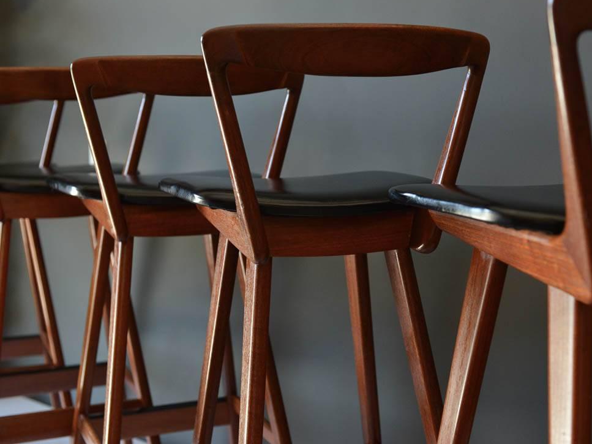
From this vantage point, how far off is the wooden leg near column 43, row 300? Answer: 297.2 centimeters
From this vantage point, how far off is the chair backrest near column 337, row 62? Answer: 164.1 centimeters
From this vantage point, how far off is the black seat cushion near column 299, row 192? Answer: 179.9 centimeters
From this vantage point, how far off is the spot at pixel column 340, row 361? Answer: 265.6 centimeters
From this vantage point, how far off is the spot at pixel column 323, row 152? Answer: 265.5 centimeters
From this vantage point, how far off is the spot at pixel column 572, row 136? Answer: 130.2 centimeters
